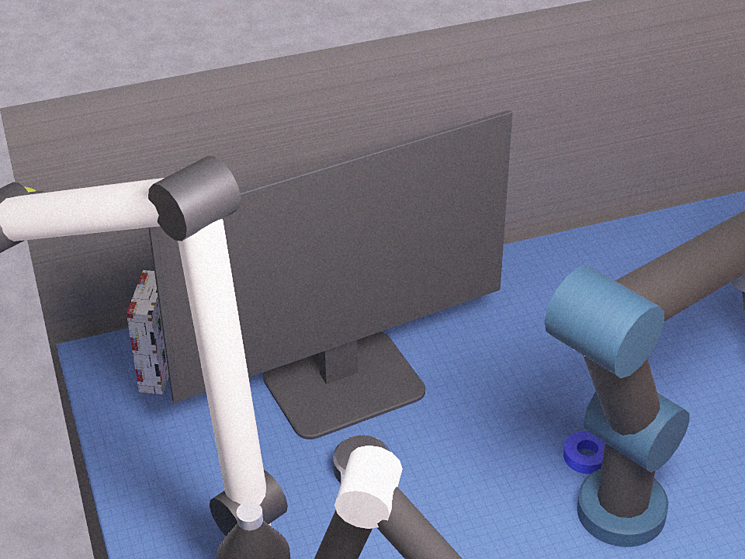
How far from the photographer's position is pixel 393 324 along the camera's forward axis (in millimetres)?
2244

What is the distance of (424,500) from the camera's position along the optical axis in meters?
2.104

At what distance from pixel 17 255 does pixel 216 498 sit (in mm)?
2261

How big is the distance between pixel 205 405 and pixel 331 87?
52.8cm

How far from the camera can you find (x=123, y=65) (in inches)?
185.17

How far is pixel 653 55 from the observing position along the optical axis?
2.404 meters

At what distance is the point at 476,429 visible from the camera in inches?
86.95

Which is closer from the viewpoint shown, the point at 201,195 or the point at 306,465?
the point at 201,195

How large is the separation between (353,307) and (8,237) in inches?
23.37

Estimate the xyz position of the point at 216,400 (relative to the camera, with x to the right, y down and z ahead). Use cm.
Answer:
(-19.0, 14.7, 177.6)

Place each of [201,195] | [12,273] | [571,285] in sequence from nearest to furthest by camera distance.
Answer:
1. [201,195]
2. [571,285]
3. [12,273]

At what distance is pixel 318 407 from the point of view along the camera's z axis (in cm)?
223.2

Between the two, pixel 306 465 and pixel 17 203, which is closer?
pixel 17 203

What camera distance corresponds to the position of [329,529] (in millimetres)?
1544

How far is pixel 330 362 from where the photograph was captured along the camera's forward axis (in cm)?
224.4

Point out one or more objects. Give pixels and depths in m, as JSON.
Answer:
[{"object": "monitor", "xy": [350, 271], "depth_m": 2.129}, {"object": "box", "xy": [147, 336], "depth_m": 2.188}]

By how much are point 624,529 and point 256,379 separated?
62.8 cm

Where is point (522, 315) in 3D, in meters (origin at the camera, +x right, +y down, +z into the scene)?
(0.248, 0.060, 2.401)
